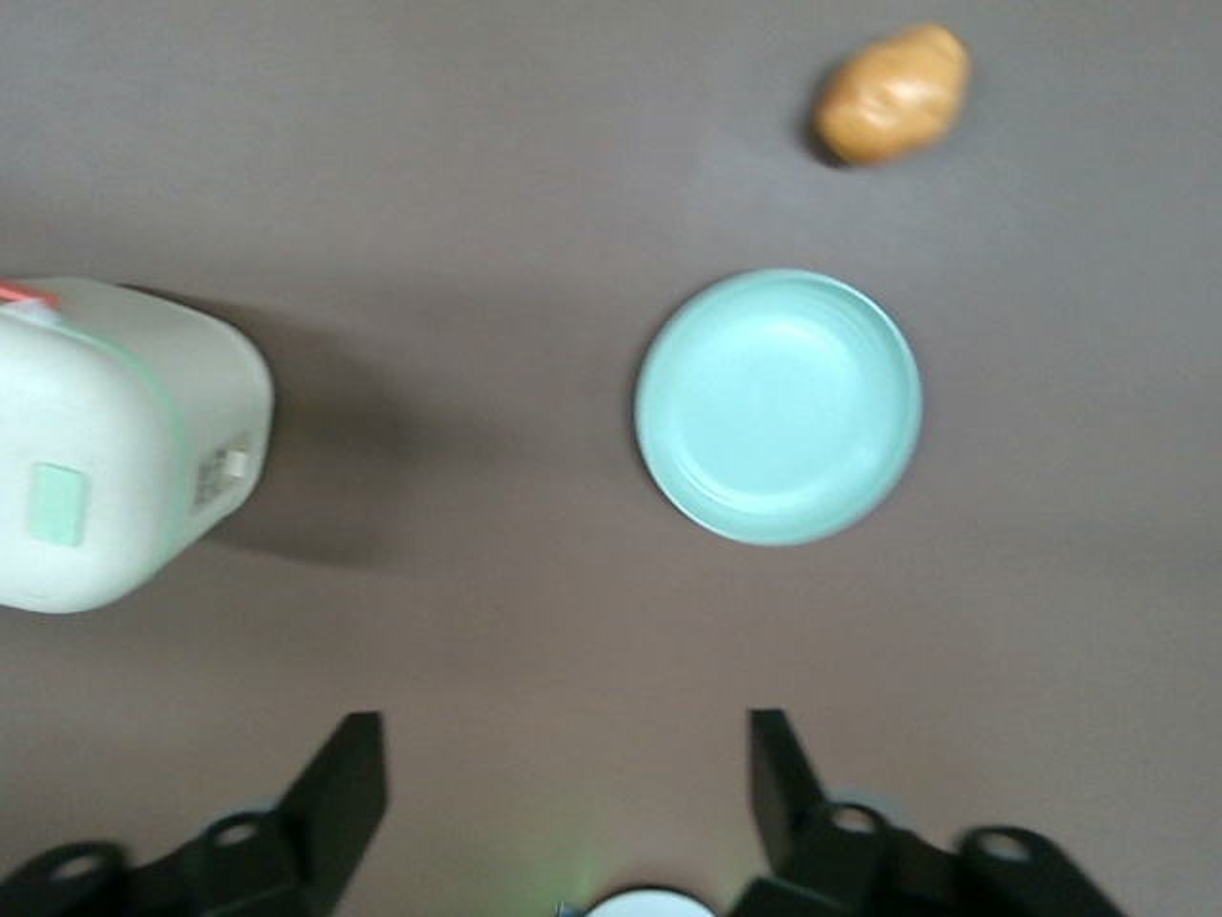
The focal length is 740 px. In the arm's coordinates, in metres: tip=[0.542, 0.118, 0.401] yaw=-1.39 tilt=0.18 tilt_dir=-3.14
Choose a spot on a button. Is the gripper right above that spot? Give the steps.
Button: at (56, 503)
Going straight down, the gripper lands at: (624, 367)
Offset right in the image ≈ -0.295 m
Offset up in the image ≈ -0.033 m
Image right, in the arm's axes = (cos(yaw), sin(yaw)) = (cos(-1.39), sin(-1.39)) = (0.180, -0.984)
Image up, in the arm's axes = (-sin(yaw), cos(yaw)) = (0.984, 0.180)
Move = offset right * image right + offset up * image up = -0.295 * (0.180, -0.984) + (-0.033) * (0.984, 0.180) = (-0.086, 0.284) m
Goal = tip + move = (0.542, 0.118) + (-0.086, 0.284) = (0.456, 0.402) m
Distance to move = sqrt((-0.086)^2 + 0.284^2) = 0.297 m
Lined up (within 0.02 m)? 0.297 >= 0.02, so no
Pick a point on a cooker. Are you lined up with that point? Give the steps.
Cooker: at (113, 449)
Going straight down, the gripper lands at: (624, 367)
Offset right in the image ≈ -0.262 m
Offset up in the image ≈ -0.005 m
Image right, in the arm's axes = (cos(yaw), sin(yaw)) = (cos(-1.39), sin(-1.39)) = (0.180, -0.984)
Image up, in the arm's axes = (-sin(yaw), cos(yaw)) = (0.984, 0.180)
Move = offset right * image right + offset up * image up = -0.262 * (0.180, -0.984) + (-0.005) * (0.984, 0.180) = (-0.052, 0.257) m
Goal = tip + move = (0.542, 0.118) + (-0.052, 0.257) = (0.490, 0.375) m
Distance to move = sqrt((-0.052)^2 + 0.257^2) = 0.262 m
Lined up (within 0.02 m)? 0.262 >= 0.02, so no
